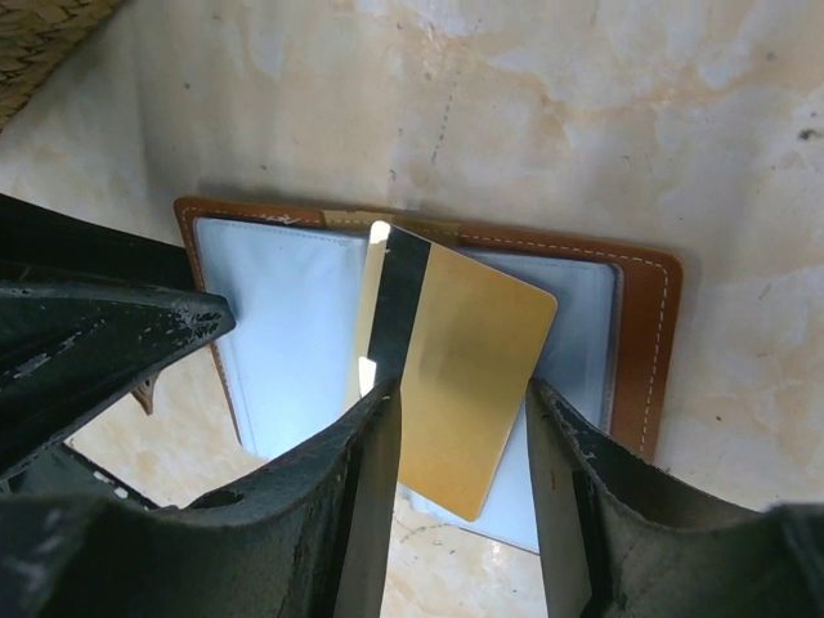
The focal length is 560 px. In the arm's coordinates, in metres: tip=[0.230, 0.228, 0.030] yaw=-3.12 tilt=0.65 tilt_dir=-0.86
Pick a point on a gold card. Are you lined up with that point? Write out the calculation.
Gold card: pixel (453, 321)
Going straight down, the gripper lands at: (478, 375)
Offset right in the image ≈ -0.008 m
Offset up in the image ≈ 0.016 m
Image right, in the arm's axes = (cos(yaw), sin(yaw)) = (cos(-3.12), sin(-3.12)) = (-1.000, -0.022)
Image up, in the arm's axes = (-sin(yaw), cos(yaw)) = (0.022, -1.000)
Move = offset right × image right + offset up × image up = -0.008 × (-1.000, -0.022) + 0.016 × (0.022, -1.000) = (0.008, -0.016) m
Goal = tip + move = (0.230, 0.228) + (0.008, -0.016) = (0.238, 0.212) m
Distance to move = √(0.008² + (-0.016)²) = 0.018 m
Lined up (within 0.02 m)? 0.018 < 0.02, so yes
